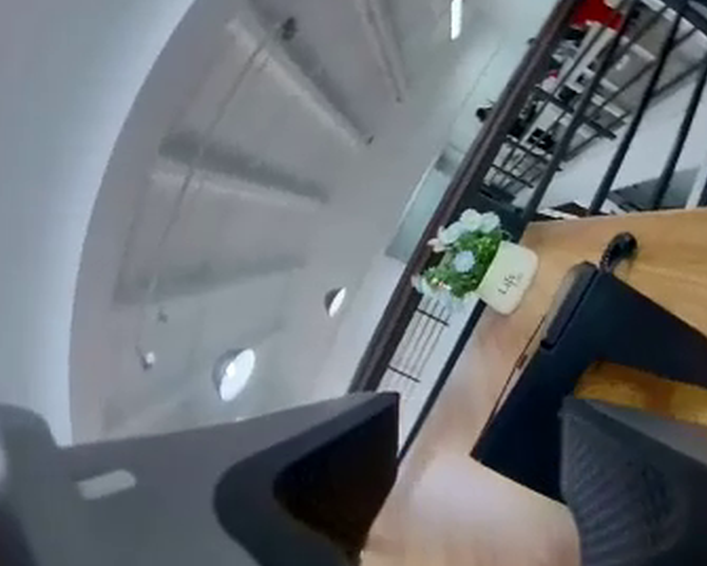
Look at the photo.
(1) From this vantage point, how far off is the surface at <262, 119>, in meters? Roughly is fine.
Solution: approximately 3.38 meters
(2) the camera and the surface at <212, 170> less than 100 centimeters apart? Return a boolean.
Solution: false
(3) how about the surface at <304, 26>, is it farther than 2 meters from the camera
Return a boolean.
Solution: true
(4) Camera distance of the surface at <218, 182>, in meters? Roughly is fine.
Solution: approximately 3.39 meters
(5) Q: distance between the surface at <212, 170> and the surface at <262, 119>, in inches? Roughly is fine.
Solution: approximately 30 inches
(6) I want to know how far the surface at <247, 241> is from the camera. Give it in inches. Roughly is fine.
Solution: approximately 175 inches
